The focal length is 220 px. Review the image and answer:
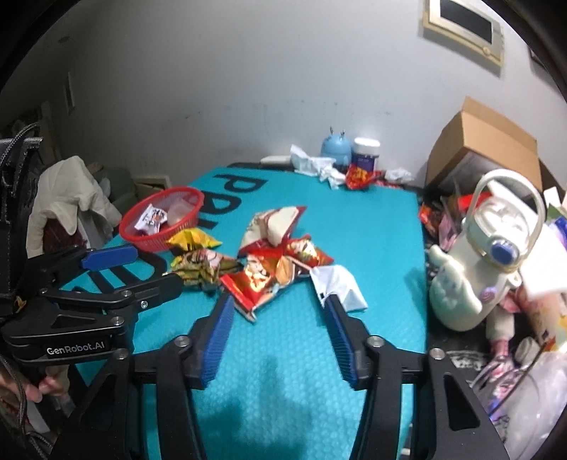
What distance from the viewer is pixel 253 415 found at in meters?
0.16

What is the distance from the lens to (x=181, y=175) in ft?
2.95

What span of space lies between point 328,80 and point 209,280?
1.808 feet

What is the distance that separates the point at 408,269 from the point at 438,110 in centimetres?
43.7

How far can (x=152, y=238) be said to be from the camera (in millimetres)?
300

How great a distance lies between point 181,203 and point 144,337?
0.26 m

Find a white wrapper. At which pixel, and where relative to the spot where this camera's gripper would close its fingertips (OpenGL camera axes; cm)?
(342,287), offset (6.9, -1.4, -10.3)

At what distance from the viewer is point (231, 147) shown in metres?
0.70

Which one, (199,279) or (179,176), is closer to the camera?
(199,279)

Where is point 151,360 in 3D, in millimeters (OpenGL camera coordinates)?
(-50, -46, -65)

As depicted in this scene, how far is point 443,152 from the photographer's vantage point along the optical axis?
13.02 inches

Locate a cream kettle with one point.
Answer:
(486, 247)

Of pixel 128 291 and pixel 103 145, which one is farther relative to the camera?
pixel 103 145

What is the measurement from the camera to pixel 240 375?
0.19m

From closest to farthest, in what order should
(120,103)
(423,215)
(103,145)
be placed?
(423,215), (120,103), (103,145)

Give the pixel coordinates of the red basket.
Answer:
(141,233)

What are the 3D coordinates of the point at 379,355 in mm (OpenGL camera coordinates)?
(37, -42, -67)

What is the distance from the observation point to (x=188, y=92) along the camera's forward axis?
613 mm

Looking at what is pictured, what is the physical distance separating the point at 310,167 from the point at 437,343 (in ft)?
1.55

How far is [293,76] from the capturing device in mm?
471
